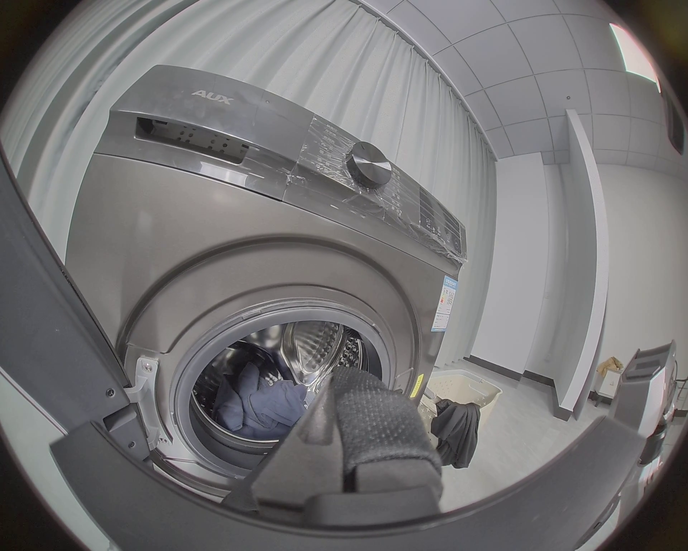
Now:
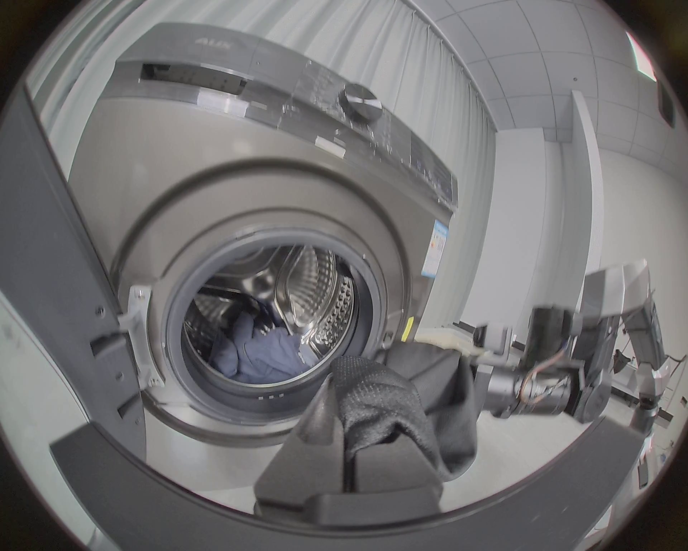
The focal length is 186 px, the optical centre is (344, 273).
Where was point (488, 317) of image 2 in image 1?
[500, 351]
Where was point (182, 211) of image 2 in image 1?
[187, 288]
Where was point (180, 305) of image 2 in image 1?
[188, 379]
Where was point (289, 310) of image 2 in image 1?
[295, 358]
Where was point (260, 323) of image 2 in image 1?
[265, 371]
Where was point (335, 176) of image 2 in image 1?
[344, 247]
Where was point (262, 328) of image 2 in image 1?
[268, 376]
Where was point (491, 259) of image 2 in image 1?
[499, 291]
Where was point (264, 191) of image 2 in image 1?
[271, 267]
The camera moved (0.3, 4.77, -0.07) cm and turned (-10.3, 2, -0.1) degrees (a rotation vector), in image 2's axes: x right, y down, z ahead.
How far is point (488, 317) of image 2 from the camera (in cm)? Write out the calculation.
Same point in image 1: (500, 351)
Lens distortion: too large to triangulate
Depth ≈ 190.0 cm
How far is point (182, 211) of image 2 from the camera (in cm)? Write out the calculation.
Same point in image 1: (187, 288)
Lens distortion: too large to triangulate
Depth ≈ 13.8 cm
